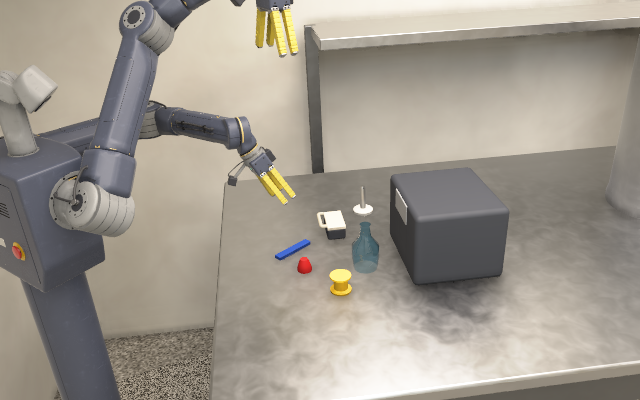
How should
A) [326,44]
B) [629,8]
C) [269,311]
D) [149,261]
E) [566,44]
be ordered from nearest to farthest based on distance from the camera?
[269,311] → [326,44] → [629,8] → [566,44] → [149,261]

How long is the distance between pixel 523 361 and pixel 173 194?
5.576 feet

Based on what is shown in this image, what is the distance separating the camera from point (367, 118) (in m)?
2.446

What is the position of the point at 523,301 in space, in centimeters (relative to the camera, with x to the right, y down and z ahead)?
(53.8, 26.9, 147.4)

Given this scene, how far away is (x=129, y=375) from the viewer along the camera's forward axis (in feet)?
8.390

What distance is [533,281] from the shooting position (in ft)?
5.088

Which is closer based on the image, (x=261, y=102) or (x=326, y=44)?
(x=326, y=44)

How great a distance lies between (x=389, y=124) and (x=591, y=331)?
1339 mm

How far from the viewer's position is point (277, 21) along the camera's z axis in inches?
50.86

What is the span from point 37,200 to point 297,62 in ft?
4.384

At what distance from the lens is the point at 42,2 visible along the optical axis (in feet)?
6.839

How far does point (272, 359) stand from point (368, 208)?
0.778 metres

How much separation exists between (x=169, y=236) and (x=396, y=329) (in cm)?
148.9

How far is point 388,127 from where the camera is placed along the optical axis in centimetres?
247.7

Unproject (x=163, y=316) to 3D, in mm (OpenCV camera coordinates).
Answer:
(-780, 580, 2775)

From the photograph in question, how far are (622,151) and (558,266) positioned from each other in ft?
1.712

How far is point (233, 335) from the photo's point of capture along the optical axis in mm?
1406

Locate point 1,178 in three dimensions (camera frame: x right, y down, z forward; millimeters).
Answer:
(-687, -46, 1201)

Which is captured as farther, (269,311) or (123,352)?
(123,352)

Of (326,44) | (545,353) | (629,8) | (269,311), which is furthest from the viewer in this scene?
(629,8)

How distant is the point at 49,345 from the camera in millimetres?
1464

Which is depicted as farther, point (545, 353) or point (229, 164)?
point (229, 164)

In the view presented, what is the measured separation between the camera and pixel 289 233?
1853mm
